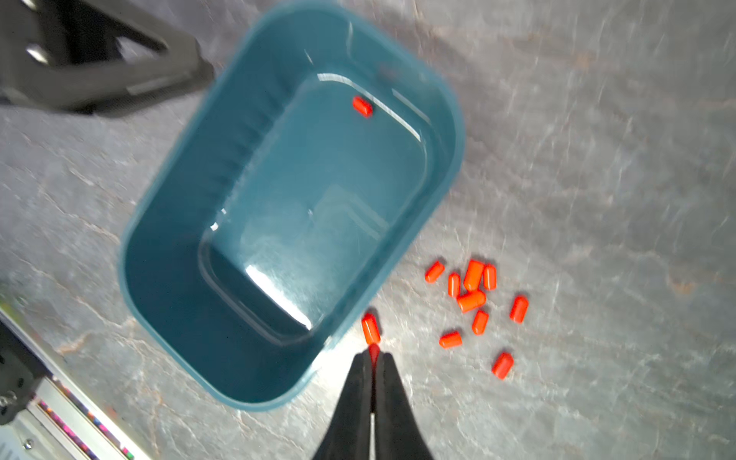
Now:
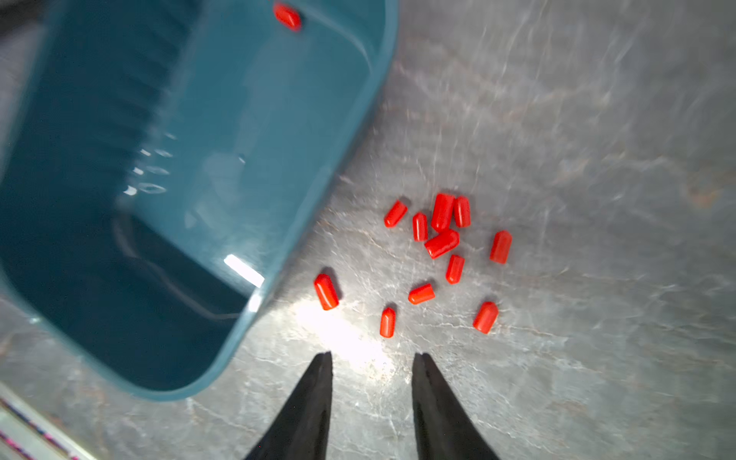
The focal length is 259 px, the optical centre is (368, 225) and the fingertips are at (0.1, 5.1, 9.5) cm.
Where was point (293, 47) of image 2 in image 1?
[362, 131]
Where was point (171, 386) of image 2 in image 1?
[253, 401]
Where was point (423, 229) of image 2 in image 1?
[457, 287]
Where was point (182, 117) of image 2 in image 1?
[265, 173]
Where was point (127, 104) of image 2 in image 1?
[228, 161]
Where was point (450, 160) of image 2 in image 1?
[482, 233]
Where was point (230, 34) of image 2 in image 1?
[313, 113]
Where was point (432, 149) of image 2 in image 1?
[468, 222]
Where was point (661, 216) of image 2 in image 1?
[649, 298]
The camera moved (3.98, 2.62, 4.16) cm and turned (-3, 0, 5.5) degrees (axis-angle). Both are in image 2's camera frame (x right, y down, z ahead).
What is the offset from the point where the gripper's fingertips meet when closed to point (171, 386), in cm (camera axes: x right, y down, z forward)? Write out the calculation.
Same point in image 1: (253, 401)
Lens distortion: small
Without the rotation = (253, 401) rotated by (3, 0, -5.5) degrees = (273, 392)
Parallax in x = 273 - 171 = 102 px
Pixels from centre = 273 - 368 = -95 px
Depth = (focal length * move right - pixels from centre * move ahead) / parallax = (259 * 3.98 - (-95) * 4.16) / 102 = (1030.82 - (-395.2)) / 102 = 1426.02 / 102 = 14.0 cm
Right of the camera ≈ -10.8 cm
Down from the camera ≈ 8.2 cm
Offset = (right, down, depth) - fingertips = (-10.8, 8.2, 14.0) - (0.1, 5.1, 9.5) = (-10.9, 3.1, 4.5) cm
Is that point where the fingertips would close? no
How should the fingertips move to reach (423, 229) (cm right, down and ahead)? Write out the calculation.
Same point in image 1: (457, 287)
Lens distortion: small
Without the rotation = (457, 287) rotated by (3, 0, -5.5) degrees = (461, 264)
Parallax in x = 461 - 423 = 38 px
Pixels from centre = 461 - 368 = 93 px
Depth = (focal length * move right - pixels from centre * move ahead) / parallax = (259 * 3.98 - 93 * 4.16) / 38 = (1030.82 - 386.88) / 38 = 643.94 / 38 = 16.9 cm
Right of the camera = (x - centre x) * depth / focal length = (423 - 368) * 16.9 / 259 = 3.6 cm
Down from the camera = (y - centre y) * depth / focal length = (229 - 225) * 16.9 / 259 = 0.3 cm
Offset = (right, down, depth) - fingertips = (3.6, 0.3, 16.9) - (0.1, 5.1, 9.5) = (3.5, -4.8, 7.4) cm
Is that point where the fingertips would close? no
